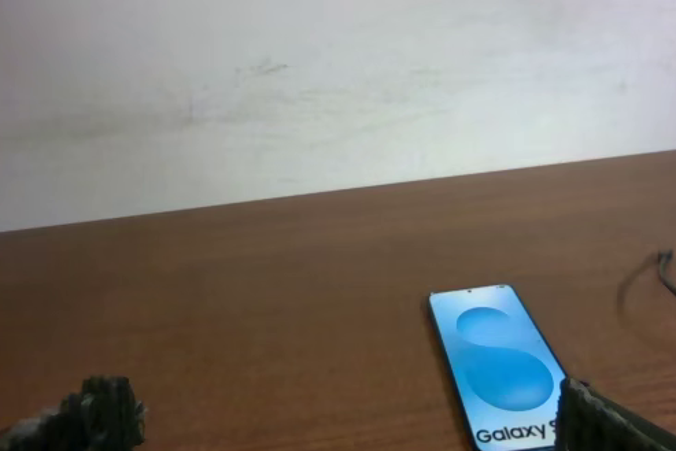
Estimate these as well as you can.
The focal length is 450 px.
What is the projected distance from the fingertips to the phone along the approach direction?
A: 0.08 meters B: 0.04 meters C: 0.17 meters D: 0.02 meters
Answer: C: 0.17 meters
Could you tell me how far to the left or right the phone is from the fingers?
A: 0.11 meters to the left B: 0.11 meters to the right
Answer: B: 0.11 meters to the right
